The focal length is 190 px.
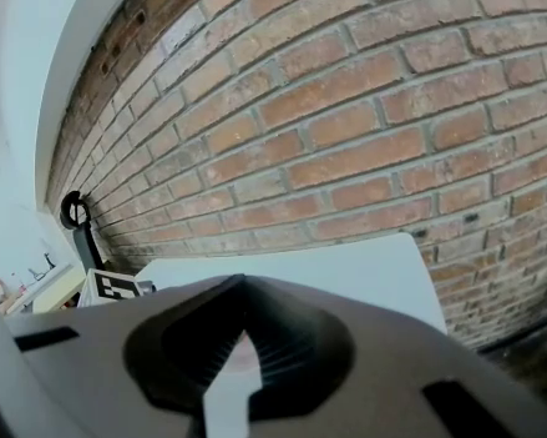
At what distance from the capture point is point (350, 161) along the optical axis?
0.282m

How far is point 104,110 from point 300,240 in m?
0.643

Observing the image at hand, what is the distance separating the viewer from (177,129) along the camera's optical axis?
33.5 cm

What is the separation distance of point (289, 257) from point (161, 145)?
1.263 feet

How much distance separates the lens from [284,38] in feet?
0.660

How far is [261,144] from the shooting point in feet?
1.008

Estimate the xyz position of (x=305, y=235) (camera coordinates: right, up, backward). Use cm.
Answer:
(6.5, -3.3, -38.4)

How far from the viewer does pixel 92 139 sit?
0.433 m

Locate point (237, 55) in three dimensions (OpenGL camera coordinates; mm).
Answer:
(-55, 261, -231)

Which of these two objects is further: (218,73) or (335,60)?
(218,73)

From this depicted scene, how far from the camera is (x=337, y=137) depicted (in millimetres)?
268

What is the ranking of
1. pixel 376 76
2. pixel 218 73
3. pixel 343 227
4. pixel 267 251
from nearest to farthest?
1. pixel 376 76
2. pixel 218 73
3. pixel 343 227
4. pixel 267 251

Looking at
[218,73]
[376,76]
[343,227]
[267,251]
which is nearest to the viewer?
[376,76]

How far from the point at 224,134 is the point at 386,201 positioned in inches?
12.26

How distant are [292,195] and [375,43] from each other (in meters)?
0.278

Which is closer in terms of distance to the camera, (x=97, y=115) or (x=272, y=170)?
(x=272, y=170)

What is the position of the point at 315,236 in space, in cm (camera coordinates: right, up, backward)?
(8.5, -3.6, -37.9)

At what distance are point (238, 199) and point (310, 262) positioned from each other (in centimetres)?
19.2

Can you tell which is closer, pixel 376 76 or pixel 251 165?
pixel 376 76

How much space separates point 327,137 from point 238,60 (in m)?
0.194

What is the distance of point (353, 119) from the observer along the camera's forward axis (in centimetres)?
24.5

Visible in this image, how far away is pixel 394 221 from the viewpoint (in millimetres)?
314

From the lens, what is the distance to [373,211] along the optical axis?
31.6cm
